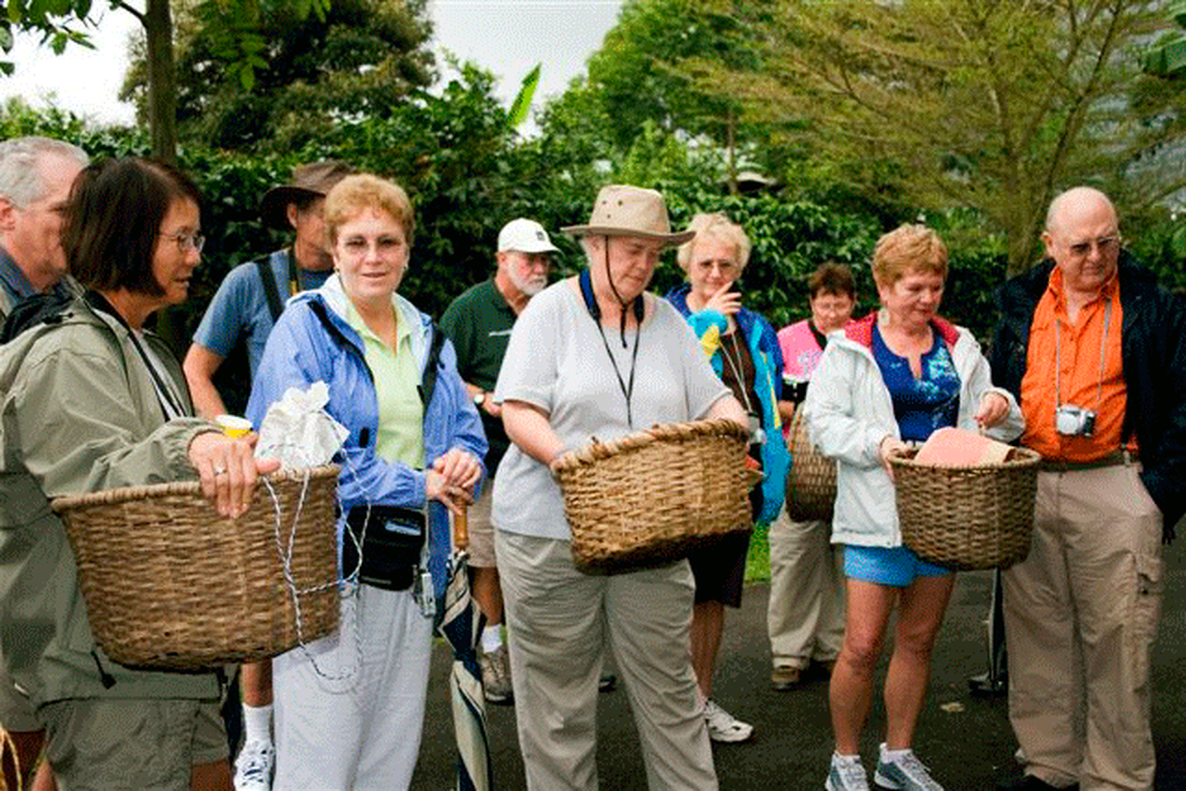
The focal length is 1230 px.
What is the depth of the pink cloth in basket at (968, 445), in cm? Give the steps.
Edges: (921, 445), (1009, 452)
Real size ≈ 30.2 cm
Size in the image = √((1009 - 921)² + (452 - 445)²) = 88 px
Distance from the camera = focal length × real size / size in the image = 1230 × 30.2 / 88 = 422.1 cm
